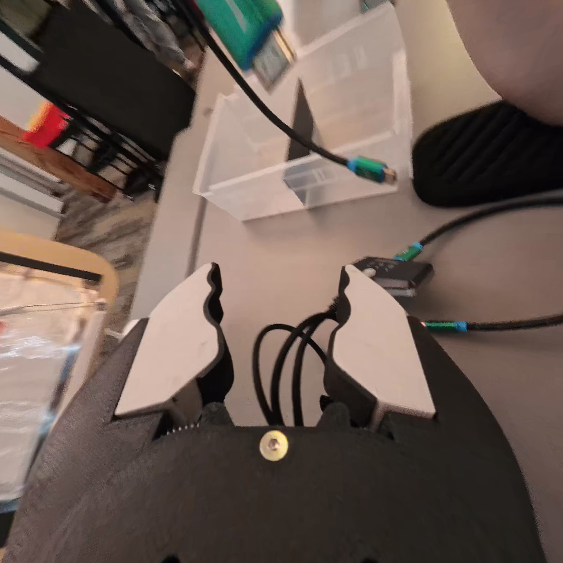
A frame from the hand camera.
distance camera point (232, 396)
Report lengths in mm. Approx. 332 millimetres.
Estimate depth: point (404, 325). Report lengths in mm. Approx. 85 millimetres.
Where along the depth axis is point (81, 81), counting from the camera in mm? Approx. 666 millimetres.
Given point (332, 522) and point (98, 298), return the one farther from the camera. Point (98, 298).
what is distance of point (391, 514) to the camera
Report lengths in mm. Approx. 41 millimetres.
